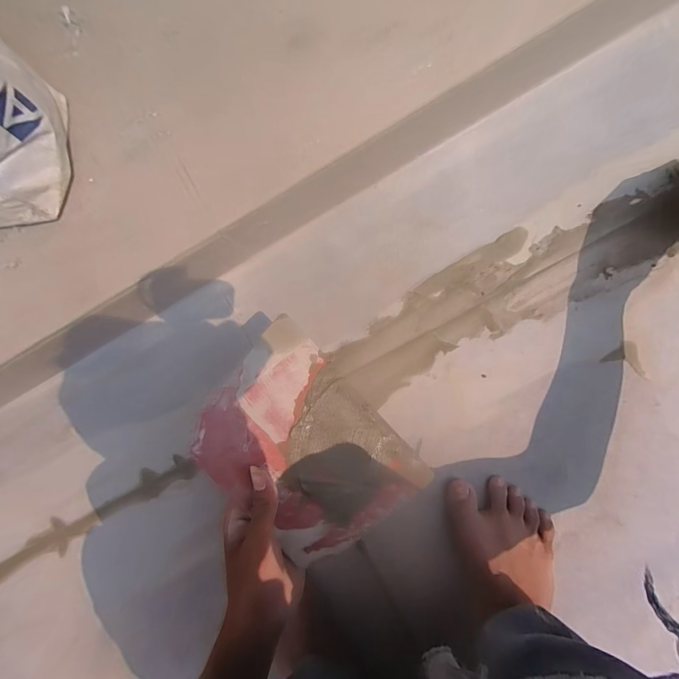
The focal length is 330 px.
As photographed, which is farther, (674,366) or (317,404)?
(674,366)

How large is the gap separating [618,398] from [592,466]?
3.41 inches

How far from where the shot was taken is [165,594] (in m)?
0.457

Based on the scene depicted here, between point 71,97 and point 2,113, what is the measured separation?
0.093 metres

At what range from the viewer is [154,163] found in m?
0.340

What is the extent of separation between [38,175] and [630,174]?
0.622 metres

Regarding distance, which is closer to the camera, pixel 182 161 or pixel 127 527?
pixel 182 161

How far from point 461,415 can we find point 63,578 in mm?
588

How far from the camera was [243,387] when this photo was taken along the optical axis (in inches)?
12.16

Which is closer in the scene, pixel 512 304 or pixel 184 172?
pixel 184 172

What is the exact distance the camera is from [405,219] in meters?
0.411

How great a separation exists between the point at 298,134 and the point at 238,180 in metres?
0.075

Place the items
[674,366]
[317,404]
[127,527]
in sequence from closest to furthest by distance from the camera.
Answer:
[317,404], [674,366], [127,527]

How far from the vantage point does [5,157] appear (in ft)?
0.964

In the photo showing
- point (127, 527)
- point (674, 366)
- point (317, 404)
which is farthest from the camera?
point (127, 527)

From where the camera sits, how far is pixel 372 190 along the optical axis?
413 mm

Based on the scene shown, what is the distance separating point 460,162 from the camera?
1.323 feet

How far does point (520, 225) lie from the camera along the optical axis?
0.399 metres

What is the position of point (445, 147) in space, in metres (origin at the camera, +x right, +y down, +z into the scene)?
(0.129, -0.232, 0.404)

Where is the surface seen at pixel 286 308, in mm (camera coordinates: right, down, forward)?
(-68, -40, 425)

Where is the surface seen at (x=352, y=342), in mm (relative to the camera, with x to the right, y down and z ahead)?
(17, 3, 424)

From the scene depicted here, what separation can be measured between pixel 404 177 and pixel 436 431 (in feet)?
1.040

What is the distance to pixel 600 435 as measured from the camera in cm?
39.7
